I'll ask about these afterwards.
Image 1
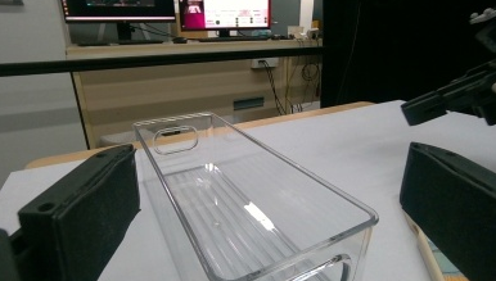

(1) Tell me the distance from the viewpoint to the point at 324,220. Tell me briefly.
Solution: Maybe 19.1 cm.
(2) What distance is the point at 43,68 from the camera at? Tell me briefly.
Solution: About 91.4 cm from the camera.
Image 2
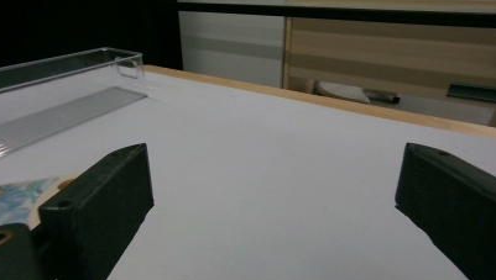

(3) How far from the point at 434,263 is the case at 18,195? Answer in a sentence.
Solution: They're about 33.8 cm apart.
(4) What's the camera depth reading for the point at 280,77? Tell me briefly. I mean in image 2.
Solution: Approximately 157.2 cm.
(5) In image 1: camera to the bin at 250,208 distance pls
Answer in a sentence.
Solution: I'd estimate 28.4 cm.
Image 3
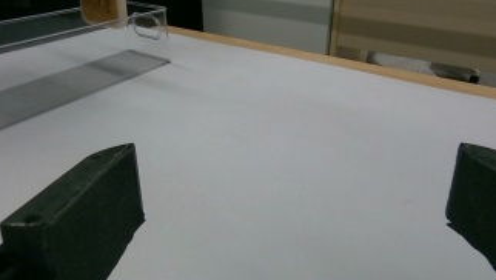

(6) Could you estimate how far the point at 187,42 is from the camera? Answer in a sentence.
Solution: The depth is 56.9 cm.
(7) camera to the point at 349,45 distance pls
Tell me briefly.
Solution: 150.6 cm, roughly.
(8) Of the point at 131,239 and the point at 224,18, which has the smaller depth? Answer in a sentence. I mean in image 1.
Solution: The point at 131,239 is nearer.
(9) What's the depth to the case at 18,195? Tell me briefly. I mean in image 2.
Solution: Estimated at 23.3 cm.
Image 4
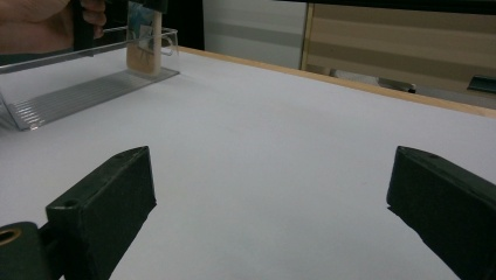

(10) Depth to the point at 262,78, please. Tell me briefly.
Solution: Close to 44.9 cm.
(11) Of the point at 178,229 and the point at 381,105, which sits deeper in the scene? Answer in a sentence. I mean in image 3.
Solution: The point at 381,105 is further.
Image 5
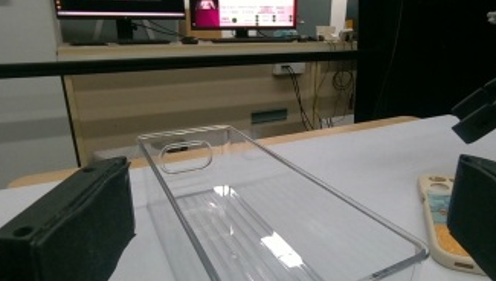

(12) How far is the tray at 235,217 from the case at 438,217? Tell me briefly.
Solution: Best guess: 18.5 cm.
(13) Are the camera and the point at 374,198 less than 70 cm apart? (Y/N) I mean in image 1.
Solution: Y
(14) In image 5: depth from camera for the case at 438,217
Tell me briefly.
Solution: Depth: 29.1 cm.
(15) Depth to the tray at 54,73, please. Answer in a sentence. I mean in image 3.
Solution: That's 35.9 cm.
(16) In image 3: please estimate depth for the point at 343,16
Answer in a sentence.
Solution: I'd say 145.5 cm.
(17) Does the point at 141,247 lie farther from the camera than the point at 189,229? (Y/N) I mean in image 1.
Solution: Y
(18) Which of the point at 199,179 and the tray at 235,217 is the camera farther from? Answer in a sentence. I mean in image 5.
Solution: The point at 199,179, it's more distant.
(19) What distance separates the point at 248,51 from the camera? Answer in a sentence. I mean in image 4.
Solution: The camera is 166.9 cm from the point at 248,51.
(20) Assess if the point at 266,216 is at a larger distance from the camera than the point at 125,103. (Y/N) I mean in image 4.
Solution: N
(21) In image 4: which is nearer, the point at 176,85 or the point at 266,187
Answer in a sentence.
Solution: The point at 266,187 is nearer the lens.
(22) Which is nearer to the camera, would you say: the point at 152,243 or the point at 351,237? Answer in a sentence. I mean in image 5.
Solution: The closer one is the point at 351,237.
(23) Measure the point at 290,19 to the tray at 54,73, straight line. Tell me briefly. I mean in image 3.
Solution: Looks like 136.7 cm.
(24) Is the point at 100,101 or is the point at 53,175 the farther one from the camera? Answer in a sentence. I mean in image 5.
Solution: The point at 100,101, it's more distant.
